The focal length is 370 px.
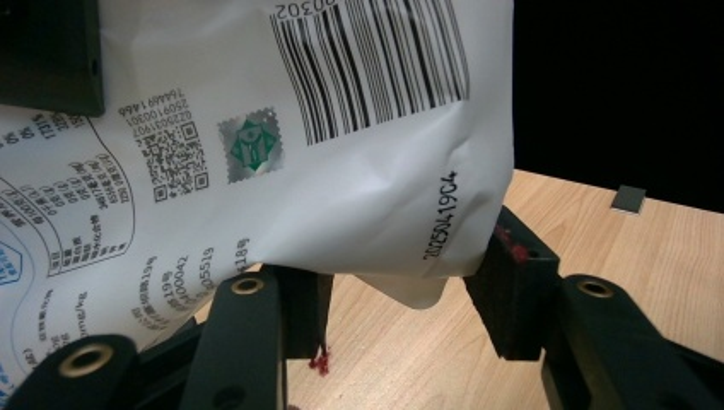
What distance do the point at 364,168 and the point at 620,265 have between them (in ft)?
0.898

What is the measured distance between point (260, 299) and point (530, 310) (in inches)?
1.99

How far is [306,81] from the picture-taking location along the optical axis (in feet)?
0.204

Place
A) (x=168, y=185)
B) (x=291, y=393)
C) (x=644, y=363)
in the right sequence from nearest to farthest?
1. (x=644, y=363)
2. (x=168, y=185)
3. (x=291, y=393)

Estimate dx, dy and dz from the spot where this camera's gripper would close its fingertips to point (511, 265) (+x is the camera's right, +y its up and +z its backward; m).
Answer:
(0.019, -0.004, 0.042)

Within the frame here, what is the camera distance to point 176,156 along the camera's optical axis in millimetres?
69

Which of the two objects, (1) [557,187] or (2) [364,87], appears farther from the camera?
(1) [557,187]

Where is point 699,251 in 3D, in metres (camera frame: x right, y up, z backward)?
(0.242, -0.034, -0.265)

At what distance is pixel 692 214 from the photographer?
302 mm

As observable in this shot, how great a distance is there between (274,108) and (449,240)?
0.130 ft

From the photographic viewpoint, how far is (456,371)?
0.657 feet

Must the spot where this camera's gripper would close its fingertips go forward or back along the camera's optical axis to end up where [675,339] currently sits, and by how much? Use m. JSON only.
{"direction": "forward", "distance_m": 0.095}

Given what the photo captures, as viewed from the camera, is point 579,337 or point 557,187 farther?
point 557,187

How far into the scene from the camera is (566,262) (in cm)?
26.8

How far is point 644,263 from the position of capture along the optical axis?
0.259 m

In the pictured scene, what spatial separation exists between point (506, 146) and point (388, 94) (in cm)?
2.3

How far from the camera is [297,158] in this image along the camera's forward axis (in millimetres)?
66

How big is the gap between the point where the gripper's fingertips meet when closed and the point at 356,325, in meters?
0.139

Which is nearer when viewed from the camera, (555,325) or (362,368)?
(555,325)

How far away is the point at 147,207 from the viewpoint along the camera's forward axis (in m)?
0.072

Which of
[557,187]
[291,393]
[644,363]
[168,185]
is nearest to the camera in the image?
[644,363]

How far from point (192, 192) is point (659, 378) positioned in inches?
3.09

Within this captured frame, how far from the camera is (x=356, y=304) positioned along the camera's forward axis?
0.249 metres

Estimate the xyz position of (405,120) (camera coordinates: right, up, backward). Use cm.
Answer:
(0.7, 1.4, -6.1)

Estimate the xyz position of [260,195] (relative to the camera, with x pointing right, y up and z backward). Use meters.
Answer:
(-0.019, 0.002, -0.068)

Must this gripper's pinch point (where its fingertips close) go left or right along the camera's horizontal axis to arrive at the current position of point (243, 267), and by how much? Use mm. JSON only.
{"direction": "left", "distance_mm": 32}

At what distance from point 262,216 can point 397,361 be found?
16.9 centimetres
